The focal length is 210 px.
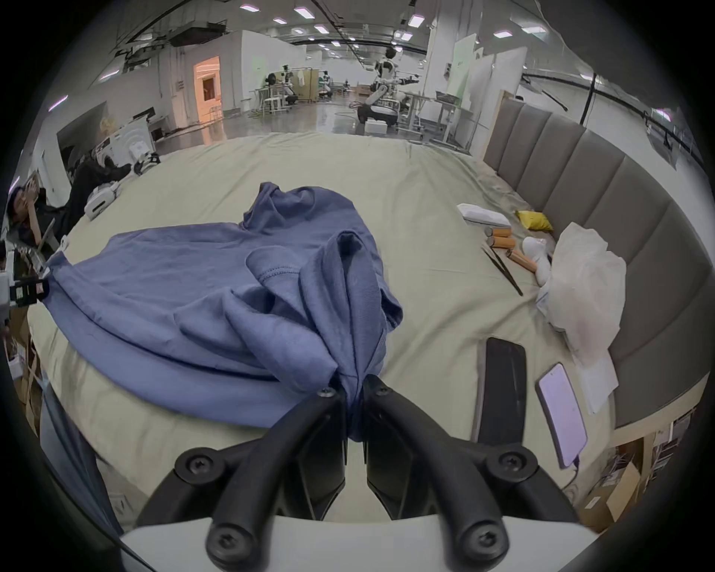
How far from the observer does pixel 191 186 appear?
0.429 m

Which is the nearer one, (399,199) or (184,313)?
(184,313)

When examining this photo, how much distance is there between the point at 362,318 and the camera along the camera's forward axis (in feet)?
0.375

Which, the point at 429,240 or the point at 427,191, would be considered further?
the point at 427,191

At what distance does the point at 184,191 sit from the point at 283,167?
0.288 meters

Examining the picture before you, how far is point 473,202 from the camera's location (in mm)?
461

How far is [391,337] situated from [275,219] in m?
0.250

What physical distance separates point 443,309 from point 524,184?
0.644m

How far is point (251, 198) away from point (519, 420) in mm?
591

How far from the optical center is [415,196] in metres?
0.439

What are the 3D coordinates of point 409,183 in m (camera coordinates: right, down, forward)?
(0.129, -0.256, 0.478)

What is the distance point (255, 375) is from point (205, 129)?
6.487 metres

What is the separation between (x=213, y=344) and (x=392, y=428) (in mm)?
182

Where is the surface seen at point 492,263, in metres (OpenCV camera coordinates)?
(0.246, -0.042, 0.335)

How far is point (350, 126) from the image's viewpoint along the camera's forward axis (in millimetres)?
2941

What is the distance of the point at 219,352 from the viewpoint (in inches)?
6.68

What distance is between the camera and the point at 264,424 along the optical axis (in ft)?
0.481

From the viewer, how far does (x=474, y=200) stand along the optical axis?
47.1 centimetres

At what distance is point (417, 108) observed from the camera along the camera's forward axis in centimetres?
278.8

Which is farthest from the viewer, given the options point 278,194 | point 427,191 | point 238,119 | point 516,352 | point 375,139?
point 238,119

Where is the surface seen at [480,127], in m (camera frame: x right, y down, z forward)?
(1.706, -2.209, 2.075)

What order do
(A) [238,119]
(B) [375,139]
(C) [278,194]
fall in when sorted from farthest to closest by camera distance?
(A) [238,119]
(B) [375,139]
(C) [278,194]

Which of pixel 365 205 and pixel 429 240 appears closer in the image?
pixel 429 240
